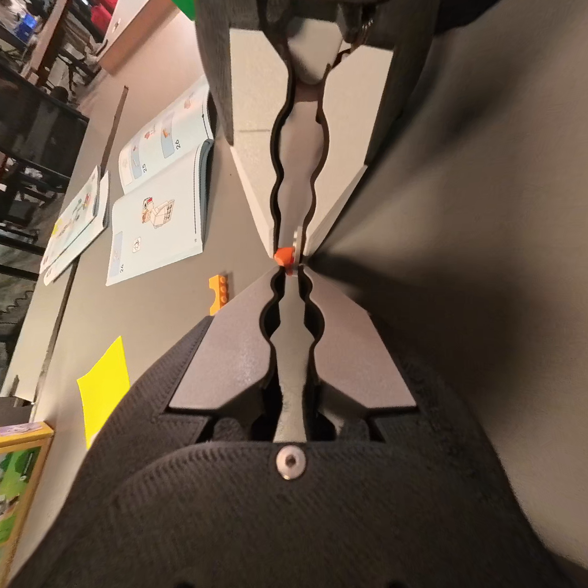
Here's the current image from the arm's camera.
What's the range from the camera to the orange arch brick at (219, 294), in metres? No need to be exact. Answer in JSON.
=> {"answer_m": 0.18}
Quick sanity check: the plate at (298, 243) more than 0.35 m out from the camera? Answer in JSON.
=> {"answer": false}
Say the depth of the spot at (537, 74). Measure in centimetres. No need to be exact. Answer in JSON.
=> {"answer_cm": 12}
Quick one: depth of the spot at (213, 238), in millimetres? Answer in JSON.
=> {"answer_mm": 216}
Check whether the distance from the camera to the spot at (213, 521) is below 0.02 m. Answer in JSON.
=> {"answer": false}
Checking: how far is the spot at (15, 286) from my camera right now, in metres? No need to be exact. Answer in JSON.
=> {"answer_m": 3.26}
